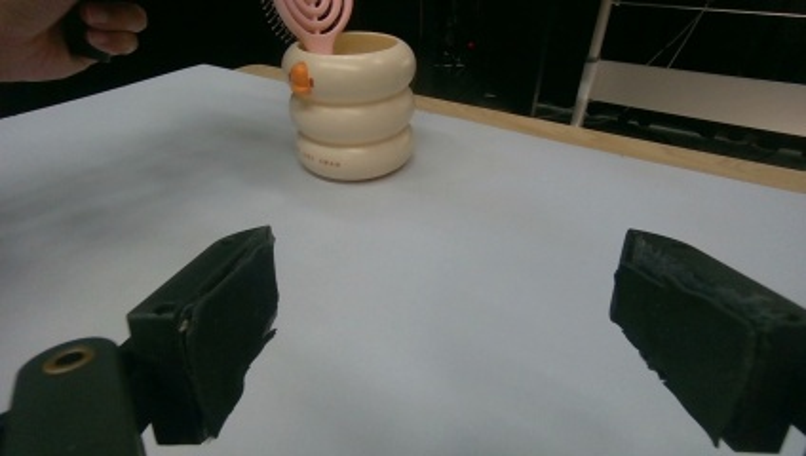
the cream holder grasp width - 9.6 centimeters
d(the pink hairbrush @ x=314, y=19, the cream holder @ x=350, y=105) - 6.8 centimeters
